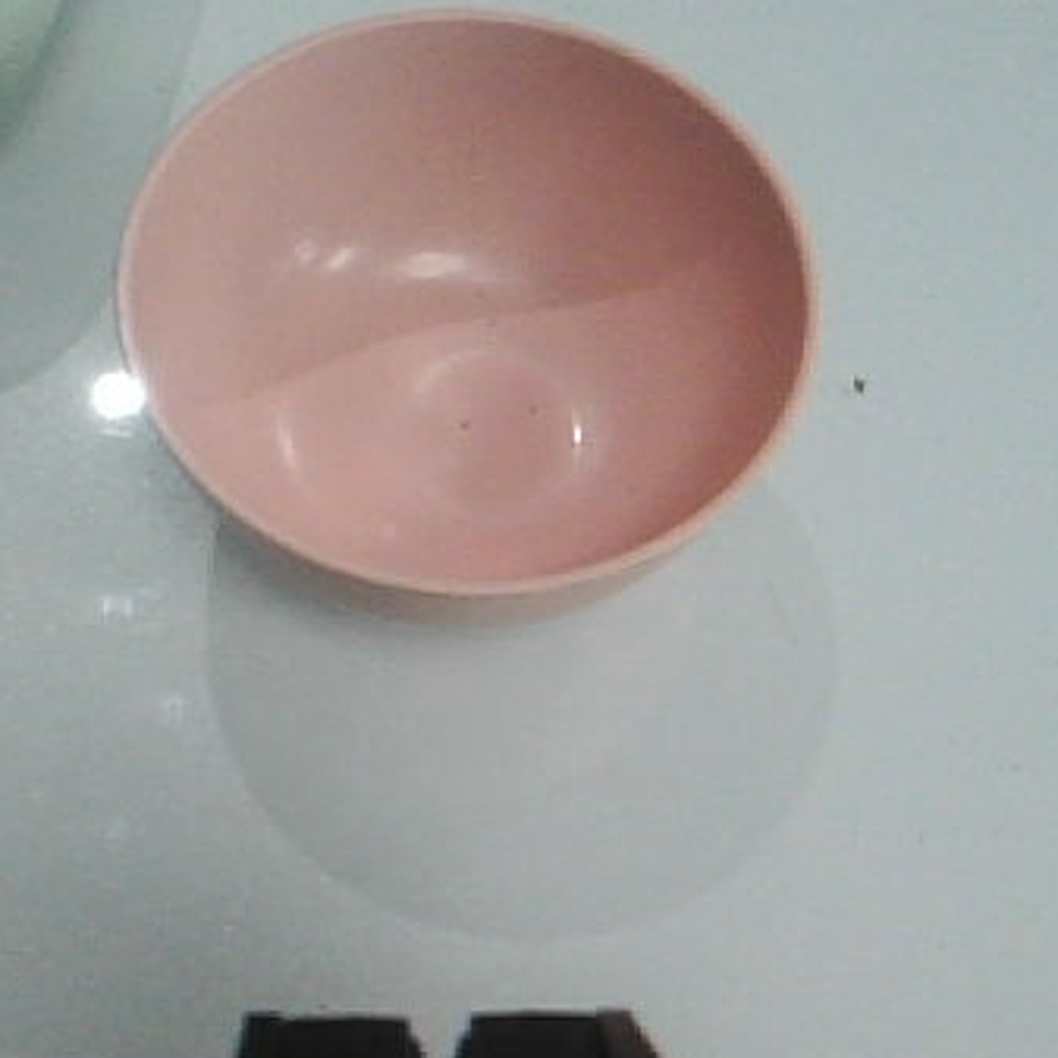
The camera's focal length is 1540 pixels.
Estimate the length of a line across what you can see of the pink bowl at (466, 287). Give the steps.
True size: about 13.5 cm
Edges: (120, 304), (811, 304)
Size in the image = 811 - 120 = 691 px
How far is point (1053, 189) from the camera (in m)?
0.386
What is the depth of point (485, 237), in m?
0.358
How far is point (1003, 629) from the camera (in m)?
0.341
